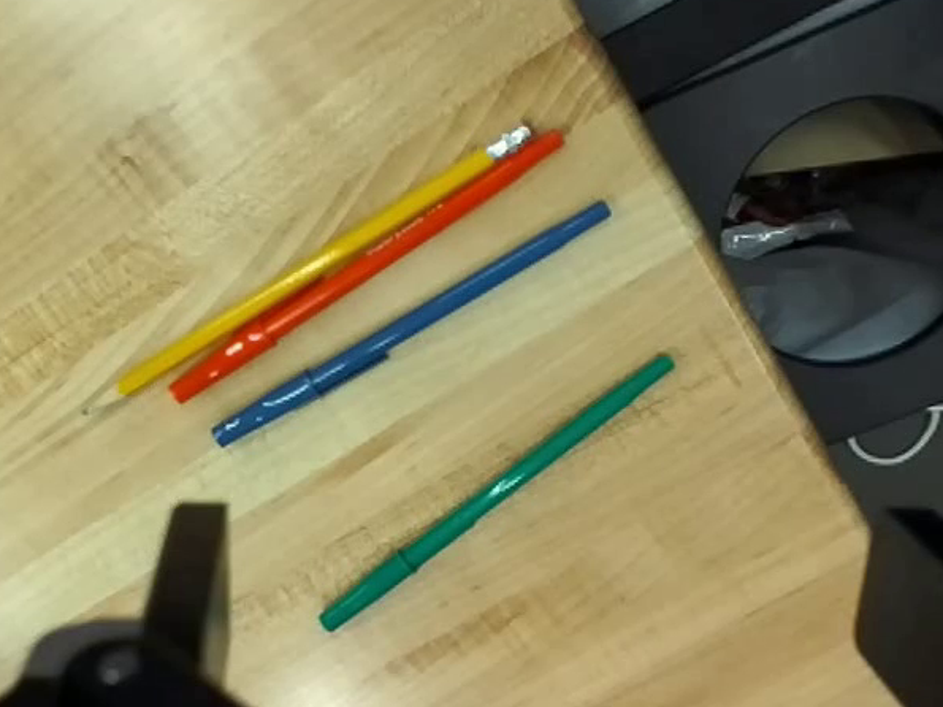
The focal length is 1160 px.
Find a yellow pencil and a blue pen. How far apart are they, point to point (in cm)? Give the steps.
Yellow pencil: at (465, 171), depth ≈ 37.2 cm
Blue pen: at (358, 359), depth ≈ 39.2 cm
Offset across the image ≈ 6.8 cm
Depth offset = 39.2 - 37.2 = 2.0 cm
Distance = sqrt(offset across the image^2 + depth offset^2) = sqrt(6.8^2 + 2.0^2) = 7.1 cm
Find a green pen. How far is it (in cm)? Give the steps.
Pixel: (577, 430)
Opposite edges: (321, 625), (671, 360)
Span in the image = sqrt((671 - 321)^2 + (625 - 360)^2) = 439 px
Real span ≈ 15.4 cm
Depth = focal length * real span / span in the image = 1160 * 15.4 / 439 = 40.7 cm
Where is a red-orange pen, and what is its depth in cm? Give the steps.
Pixel: (281, 319)
Opposite edges: (172, 394), (562, 134)
Span in the image = sqrt((562 - 172)^2 + (394 - 134)^2) = 469 px
Real span ≈ 15.4 cm
Depth = focal length * real span / span in the image = 1160 * 15.4 / 469 = 38.1 cm
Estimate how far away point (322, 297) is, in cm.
38.5
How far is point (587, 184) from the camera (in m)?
0.378
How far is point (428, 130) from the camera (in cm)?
37.2
